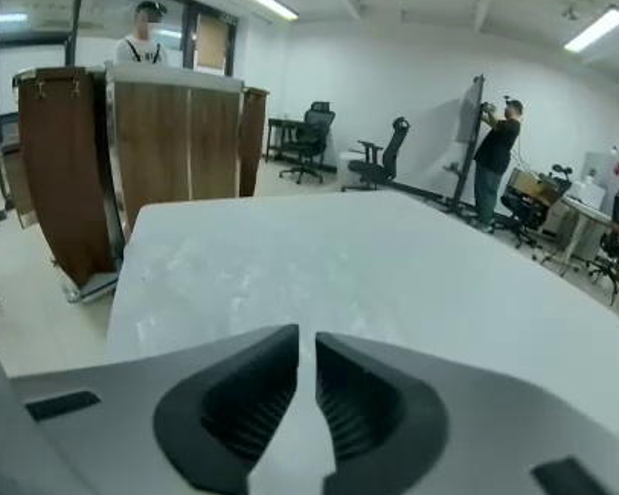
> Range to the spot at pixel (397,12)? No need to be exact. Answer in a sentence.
The depth of the spot at pixel (397,12) is 2.3 metres.
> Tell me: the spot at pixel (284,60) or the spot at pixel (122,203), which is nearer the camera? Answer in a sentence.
The nearer to the camera, of the spot at pixel (284,60) and the spot at pixel (122,203), is the spot at pixel (122,203).
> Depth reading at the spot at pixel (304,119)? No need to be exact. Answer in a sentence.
The distance from the camera to the spot at pixel (304,119) is 3.2 metres.
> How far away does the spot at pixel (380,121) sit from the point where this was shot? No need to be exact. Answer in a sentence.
The spot at pixel (380,121) appears at a camera distance of 3.2 metres.
